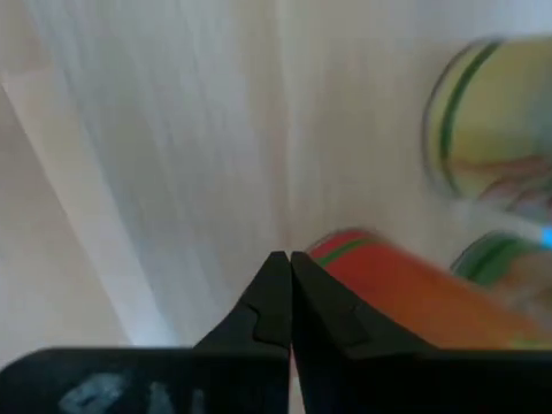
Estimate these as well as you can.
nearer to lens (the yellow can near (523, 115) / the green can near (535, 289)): the yellow can
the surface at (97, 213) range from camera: 9.5 inches
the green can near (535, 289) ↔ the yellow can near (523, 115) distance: 3.1 inches
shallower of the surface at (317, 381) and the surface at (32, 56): the surface at (317, 381)
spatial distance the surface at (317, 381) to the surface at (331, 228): 3.2 inches
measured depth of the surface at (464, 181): 5.8 inches
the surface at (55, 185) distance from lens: 8.9 inches
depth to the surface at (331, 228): 5.8 inches
